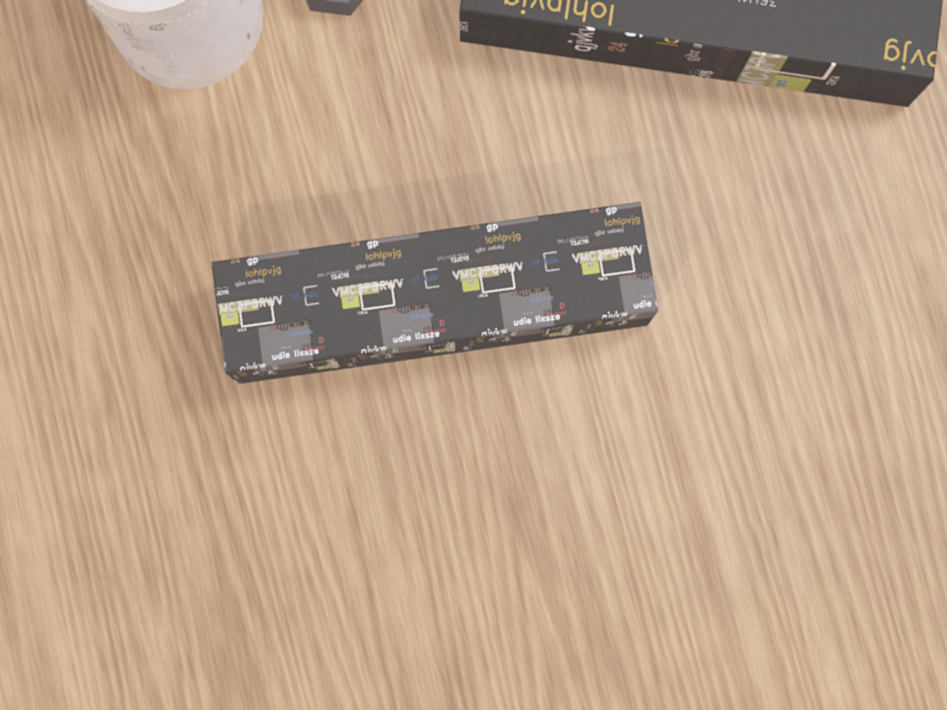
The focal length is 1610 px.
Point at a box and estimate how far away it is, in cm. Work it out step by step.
Position in the image: (434, 293)
Edges: (219, 323), (650, 262)
Size in pixels = sqrt((650 - 219)**2 + (323 - 262)**2) = 435 px
Actual size ~ 18.0 cm
Depth = focal length * actual size / size in pixels = 1610 * 18.0 / 435 = 66.6 cm
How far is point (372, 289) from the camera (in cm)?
66.9
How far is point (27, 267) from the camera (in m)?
0.71
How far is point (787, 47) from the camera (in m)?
0.68
